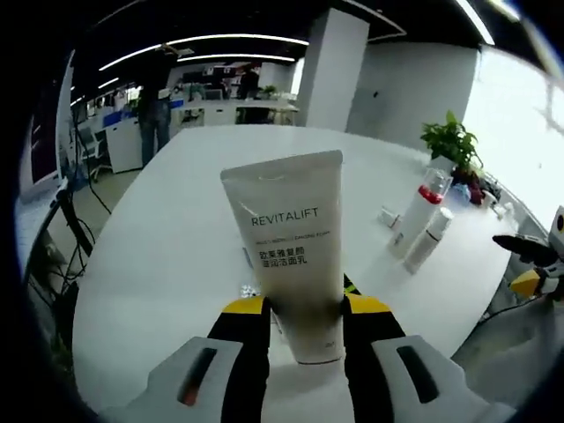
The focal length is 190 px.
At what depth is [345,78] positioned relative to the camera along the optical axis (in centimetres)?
213.4

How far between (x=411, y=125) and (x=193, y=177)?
2779mm

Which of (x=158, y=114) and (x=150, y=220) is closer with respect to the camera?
(x=150, y=220)

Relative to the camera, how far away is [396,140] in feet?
7.899

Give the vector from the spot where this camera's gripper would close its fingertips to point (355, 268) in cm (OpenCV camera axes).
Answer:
(8.7, 2.8, 14.6)

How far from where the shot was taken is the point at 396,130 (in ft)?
7.734

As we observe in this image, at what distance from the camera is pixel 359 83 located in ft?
8.956

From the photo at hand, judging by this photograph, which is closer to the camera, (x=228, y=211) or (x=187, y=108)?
(x=228, y=211)

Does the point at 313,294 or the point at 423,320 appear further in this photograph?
the point at 423,320

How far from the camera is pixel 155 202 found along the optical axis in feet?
1.020

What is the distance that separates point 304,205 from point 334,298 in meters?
0.057

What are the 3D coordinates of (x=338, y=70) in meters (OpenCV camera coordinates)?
(0.548, -2.108, 2.021)

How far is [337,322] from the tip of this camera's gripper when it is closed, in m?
0.037

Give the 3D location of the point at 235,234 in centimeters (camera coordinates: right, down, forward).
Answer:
(-10.4, 2.8, 28.6)

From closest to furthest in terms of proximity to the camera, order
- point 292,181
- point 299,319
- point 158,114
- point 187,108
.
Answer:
point 292,181, point 299,319, point 158,114, point 187,108

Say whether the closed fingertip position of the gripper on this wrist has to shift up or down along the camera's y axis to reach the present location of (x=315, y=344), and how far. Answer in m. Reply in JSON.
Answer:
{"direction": "down", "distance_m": 0.039}

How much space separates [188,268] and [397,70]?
3.369 meters

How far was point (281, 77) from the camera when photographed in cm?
453.3

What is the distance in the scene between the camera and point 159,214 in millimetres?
287

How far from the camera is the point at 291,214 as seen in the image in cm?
8.5

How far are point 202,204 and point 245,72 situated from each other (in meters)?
4.036

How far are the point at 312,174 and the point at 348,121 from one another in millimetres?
3769

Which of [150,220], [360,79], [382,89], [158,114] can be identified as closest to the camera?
[150,220]

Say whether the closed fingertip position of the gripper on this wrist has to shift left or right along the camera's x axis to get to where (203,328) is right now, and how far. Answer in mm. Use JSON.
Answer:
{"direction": "left", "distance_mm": 107}

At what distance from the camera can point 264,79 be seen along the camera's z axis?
4.446m

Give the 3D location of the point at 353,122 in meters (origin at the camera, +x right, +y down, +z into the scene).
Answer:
(1.005, -1.794, 3.101)

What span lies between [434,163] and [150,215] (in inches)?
45.02
